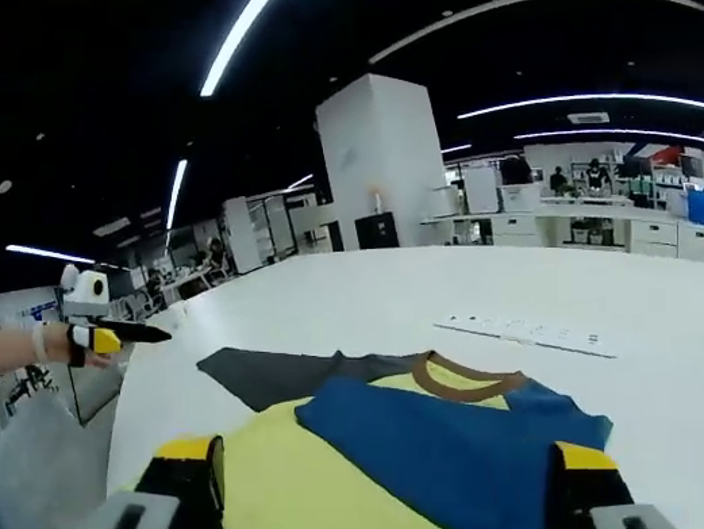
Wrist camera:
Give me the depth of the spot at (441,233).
That's 3.019 meters.

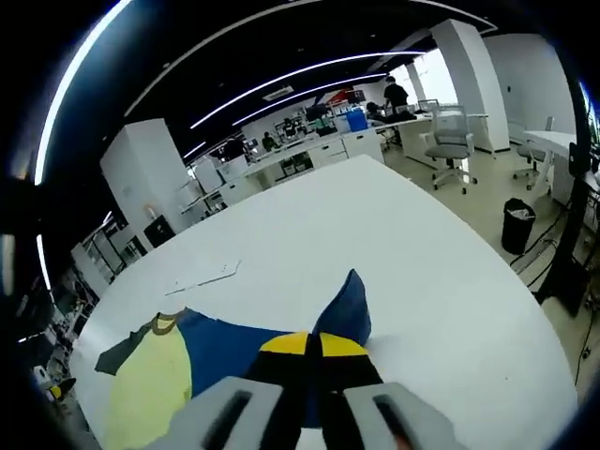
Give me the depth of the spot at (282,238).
That's 0.470 meters.

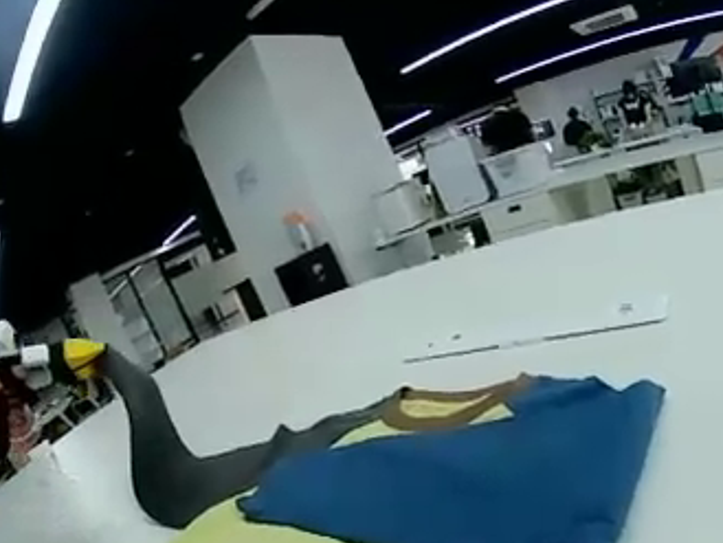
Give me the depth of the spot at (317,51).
That's 3.310 meters.

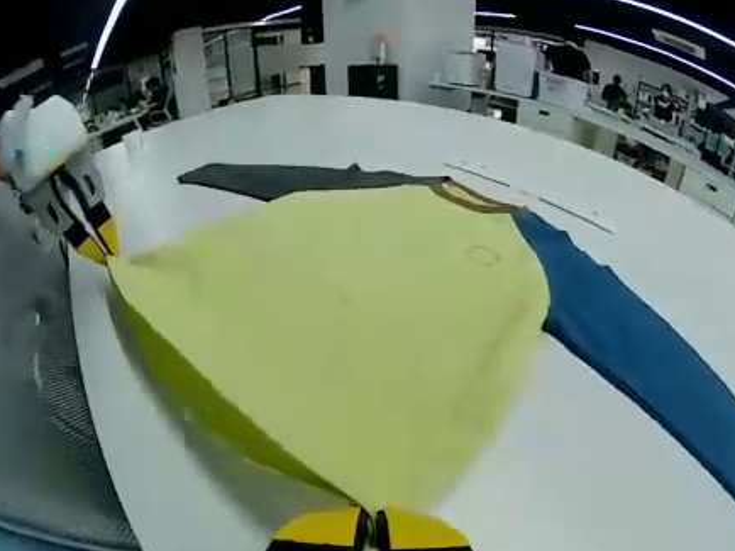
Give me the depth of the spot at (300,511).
That's 0.142 meters.

